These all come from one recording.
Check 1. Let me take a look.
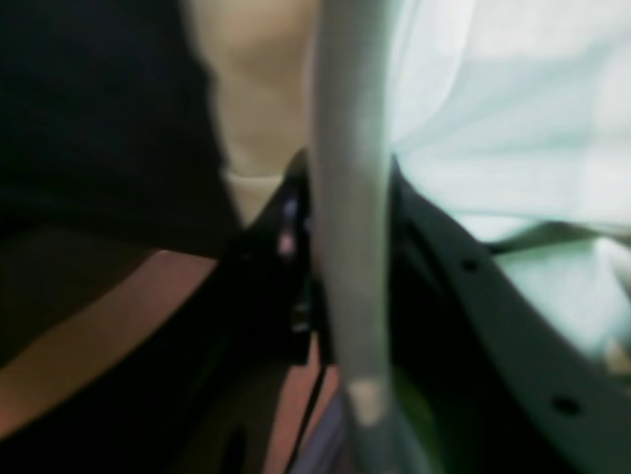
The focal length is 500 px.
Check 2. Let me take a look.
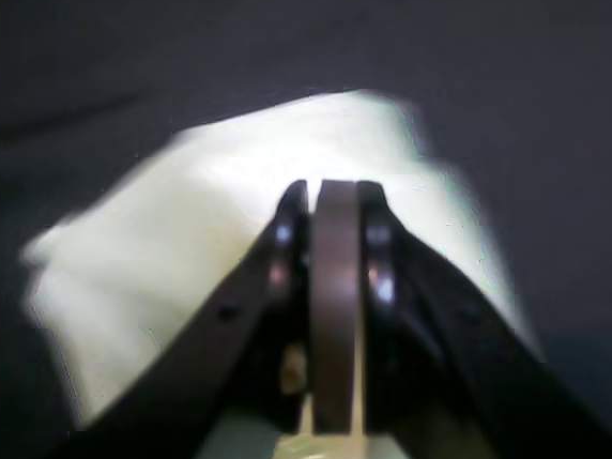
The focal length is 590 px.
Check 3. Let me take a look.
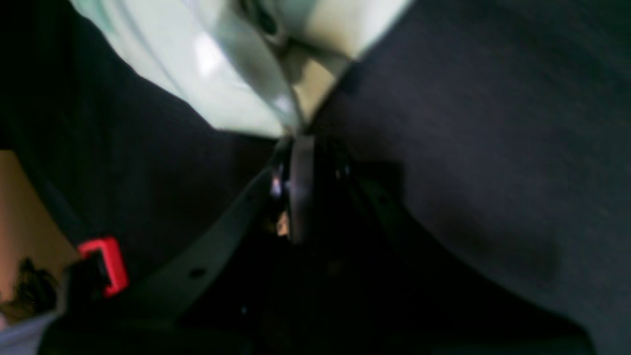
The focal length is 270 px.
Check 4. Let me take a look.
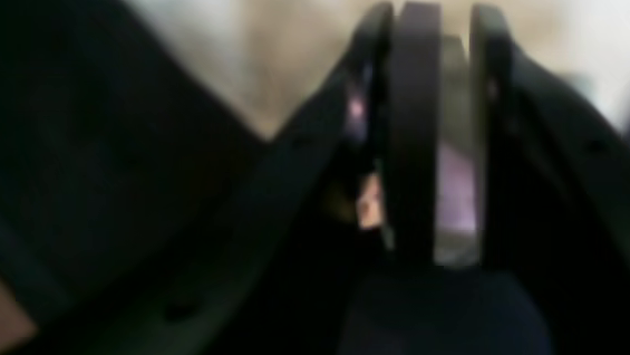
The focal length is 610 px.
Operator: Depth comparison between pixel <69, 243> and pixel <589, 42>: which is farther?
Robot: pixel <69, 243>
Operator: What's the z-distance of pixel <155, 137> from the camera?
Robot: 0.258 metres
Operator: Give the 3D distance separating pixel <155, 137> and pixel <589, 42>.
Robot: 0.172 metres
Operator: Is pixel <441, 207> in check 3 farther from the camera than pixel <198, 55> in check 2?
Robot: nope
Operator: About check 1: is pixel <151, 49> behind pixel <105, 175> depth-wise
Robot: nope
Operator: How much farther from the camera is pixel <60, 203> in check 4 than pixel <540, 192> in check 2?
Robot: 0.077 metres
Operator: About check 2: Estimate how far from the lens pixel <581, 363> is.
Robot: 0.212 metres
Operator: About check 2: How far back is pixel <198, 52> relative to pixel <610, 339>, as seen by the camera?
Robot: 0.068 metres
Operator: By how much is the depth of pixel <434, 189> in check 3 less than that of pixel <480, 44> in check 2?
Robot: 0.109 metres
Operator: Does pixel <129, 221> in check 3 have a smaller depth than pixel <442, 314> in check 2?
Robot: nope
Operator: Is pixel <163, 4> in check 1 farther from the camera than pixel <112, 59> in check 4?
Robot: nope
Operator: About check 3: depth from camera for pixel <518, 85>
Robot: 0.099 metres
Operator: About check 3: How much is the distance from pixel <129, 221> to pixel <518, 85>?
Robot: 0.227 metres
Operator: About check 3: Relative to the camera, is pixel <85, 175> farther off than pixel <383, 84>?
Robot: yep
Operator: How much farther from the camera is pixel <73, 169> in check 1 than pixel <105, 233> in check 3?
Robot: 0.074 metres
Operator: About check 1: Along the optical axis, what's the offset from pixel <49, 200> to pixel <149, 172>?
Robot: -0.040 metres
